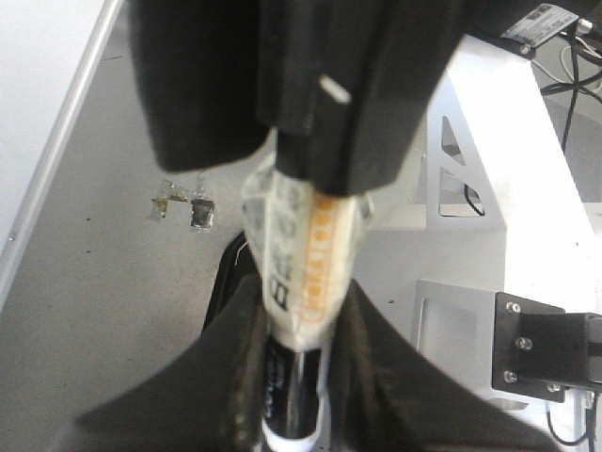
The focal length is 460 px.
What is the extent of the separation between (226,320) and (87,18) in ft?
1.19

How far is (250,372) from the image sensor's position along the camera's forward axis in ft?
0.26

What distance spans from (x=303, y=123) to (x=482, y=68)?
0.42m

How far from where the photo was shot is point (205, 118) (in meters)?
0.07

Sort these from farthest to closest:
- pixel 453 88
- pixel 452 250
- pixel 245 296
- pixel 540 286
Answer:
pixel 452 250
pixel 540 286
pixel 453 88
pixel 245 296

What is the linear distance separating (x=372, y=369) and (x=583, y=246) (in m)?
0.56

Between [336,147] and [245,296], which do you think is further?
[245,296]

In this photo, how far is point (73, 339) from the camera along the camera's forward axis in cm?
91.9

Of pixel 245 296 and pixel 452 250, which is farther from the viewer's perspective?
pixel 452 250

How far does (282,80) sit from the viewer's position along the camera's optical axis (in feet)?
0.23

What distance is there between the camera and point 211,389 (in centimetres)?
6.7

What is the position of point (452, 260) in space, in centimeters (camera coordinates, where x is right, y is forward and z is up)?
(18.0, 55.0, -6.6)

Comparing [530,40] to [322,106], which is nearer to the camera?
[322,106]

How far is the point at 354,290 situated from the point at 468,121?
38.4 centimetres

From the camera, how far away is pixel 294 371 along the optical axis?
9.7cm

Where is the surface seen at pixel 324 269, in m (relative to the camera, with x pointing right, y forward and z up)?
(0.004, 0.086, -0.012)

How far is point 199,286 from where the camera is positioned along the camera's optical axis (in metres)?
1.03

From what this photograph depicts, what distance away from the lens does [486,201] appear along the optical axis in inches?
19.59

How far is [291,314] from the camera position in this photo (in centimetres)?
9.1

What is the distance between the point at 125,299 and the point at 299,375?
95.9 centimetres

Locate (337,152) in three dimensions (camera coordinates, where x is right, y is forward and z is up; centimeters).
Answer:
(0.6, 7.2, 0.8)

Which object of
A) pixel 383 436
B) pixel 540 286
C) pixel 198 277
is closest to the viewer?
pixel 383 436

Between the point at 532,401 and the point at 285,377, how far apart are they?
35.2 centimetres
